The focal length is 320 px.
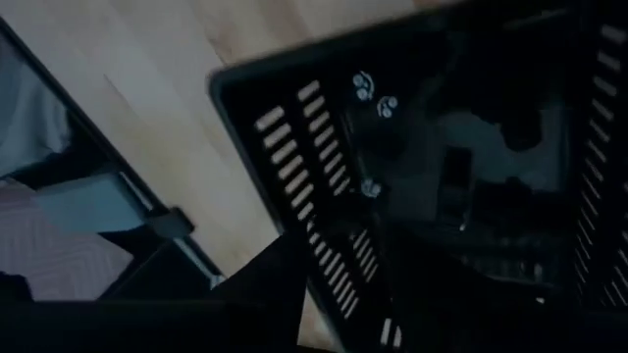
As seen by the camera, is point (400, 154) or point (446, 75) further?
point (400, 154)

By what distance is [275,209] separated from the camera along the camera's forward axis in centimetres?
11.5

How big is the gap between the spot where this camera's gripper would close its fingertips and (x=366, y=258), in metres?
0.067

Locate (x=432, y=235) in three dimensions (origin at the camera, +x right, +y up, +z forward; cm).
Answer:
(5.7, -2.9, 15.8)

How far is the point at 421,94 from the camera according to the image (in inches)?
4.78

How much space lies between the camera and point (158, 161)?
0.757ft

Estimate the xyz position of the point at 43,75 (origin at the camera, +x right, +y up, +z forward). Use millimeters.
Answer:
(-199, 74, 230)

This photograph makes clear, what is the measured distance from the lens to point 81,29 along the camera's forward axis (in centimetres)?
18.3

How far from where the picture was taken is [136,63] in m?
0.180

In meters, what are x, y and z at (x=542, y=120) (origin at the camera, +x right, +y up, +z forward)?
(0.078, 0.020, 0.110)

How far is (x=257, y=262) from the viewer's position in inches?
2.88

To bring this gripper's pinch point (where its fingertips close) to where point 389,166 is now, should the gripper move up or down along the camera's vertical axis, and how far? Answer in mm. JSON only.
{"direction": "up", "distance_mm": 24}

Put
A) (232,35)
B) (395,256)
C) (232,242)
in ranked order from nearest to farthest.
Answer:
1. (395,256)
2. (232,35)
3. (232,242)

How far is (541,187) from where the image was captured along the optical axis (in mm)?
123

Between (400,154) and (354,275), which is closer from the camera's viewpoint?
(400,154)

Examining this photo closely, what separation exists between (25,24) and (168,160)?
4.79 inches

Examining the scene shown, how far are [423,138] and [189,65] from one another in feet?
0.399

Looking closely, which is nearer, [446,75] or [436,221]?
[446,75]

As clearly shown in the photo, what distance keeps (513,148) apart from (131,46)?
195 mm

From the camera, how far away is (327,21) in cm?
12.1

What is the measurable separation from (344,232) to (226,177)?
3.73 inches

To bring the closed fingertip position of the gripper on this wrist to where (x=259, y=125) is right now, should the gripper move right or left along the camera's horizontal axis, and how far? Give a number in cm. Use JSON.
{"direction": "left", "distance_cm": 3.0}

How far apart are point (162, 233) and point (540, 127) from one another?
281 millimetres

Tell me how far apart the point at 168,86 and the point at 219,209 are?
9.3cm

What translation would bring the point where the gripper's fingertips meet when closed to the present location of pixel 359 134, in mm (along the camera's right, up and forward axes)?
(9, 38, 34)

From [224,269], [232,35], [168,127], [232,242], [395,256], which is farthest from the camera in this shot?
[224,269]

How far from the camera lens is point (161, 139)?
0.213 m
